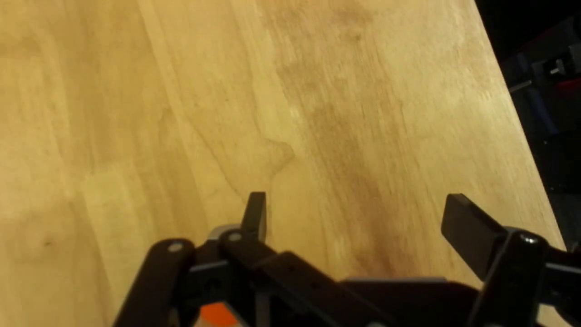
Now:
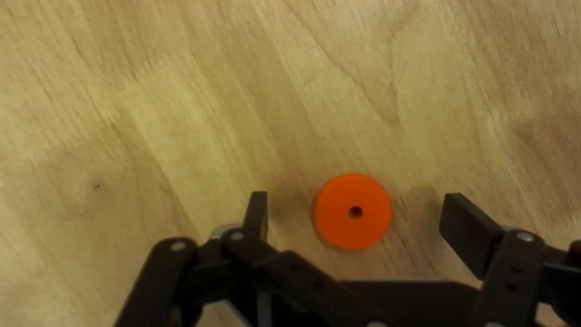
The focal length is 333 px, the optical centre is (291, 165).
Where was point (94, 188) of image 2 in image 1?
[46, 244]
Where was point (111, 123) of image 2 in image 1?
[69, 201]
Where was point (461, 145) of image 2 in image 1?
[314, 260]
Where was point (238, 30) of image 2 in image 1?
[169, 153]
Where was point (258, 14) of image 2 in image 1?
[185, 145]
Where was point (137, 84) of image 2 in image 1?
[93, 177]
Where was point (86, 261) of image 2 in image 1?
[26, 298]
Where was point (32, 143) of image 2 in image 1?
[12, 205]
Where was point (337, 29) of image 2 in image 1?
[237, 163]
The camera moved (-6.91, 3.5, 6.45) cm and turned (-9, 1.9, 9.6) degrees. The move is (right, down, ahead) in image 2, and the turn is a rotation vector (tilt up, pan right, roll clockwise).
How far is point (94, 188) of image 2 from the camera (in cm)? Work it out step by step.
Match in image 1: (46, 244)
Lens distortion: small
Without the rotation = (46, 244) rotated by (9, -1.9, -9.6) degrees = (50, 232)
Parallax in x = 50 - 94 = -44 px
Pixels from centre = 50 - 291 = -241 px
Depth = (focal length × move right - pixels from centre × move ahead) / parallax = (333 × (-6.91) - (-241) × 6.45) / (-44) = (-2301.03 - (-1554.45)) / (-44) = -746.58 / (-44) = 17.0 cm
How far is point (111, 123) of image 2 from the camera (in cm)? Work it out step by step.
Match in image 1: (69, 201)
Lens distortion: small
Without the rotation = (69, 201) rotated by (9, -1.9, -9.6) degrees = (61, 187)
Parallax in y = 187 - 123 = 64 px
Pixels from centre = 187 - 165 = 22 px
Depth = (focal length × move down - pixels from centre × move ahead) / parallax = (333 × 3.5 - 22 × 6.45) / 64 = (1165.5 - 141.9) / 64 = 1023.6 / 64 = 16.0 cm
